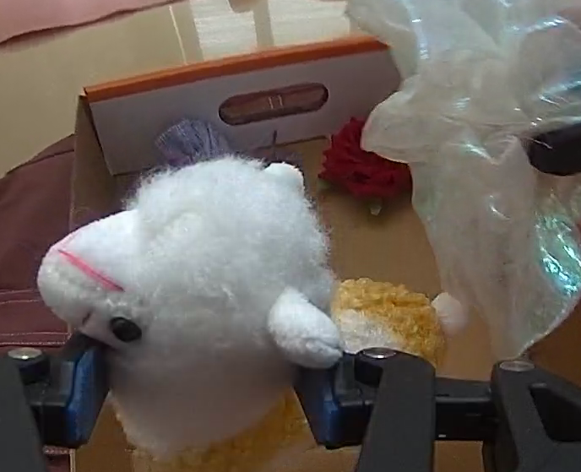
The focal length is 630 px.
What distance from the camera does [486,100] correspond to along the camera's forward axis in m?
0.166

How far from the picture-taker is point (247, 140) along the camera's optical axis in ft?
1.292

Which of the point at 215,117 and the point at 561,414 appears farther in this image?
the point at 215,117

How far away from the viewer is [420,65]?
162 millimetres

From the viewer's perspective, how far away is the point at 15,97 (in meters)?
0.466

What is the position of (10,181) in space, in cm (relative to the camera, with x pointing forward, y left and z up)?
(38.7, 18.4, 3.4)

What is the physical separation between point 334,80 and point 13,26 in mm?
326

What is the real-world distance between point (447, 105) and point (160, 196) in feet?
0.277

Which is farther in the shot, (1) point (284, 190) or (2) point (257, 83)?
(2) point (257, 83)

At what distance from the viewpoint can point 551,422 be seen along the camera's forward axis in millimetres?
92

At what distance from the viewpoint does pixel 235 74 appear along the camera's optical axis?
356mm

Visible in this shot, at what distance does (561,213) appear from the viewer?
17.1cm

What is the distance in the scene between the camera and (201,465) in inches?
5.92

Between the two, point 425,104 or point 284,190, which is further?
point 425,104

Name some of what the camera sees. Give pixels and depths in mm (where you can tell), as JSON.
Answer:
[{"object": "red flower", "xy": [362, 165]}, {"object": "open cardboard box", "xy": [252, 102], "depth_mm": 374}]

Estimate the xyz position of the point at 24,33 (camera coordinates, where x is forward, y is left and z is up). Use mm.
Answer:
(513, 238, 181)

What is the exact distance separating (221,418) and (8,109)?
0.407 m
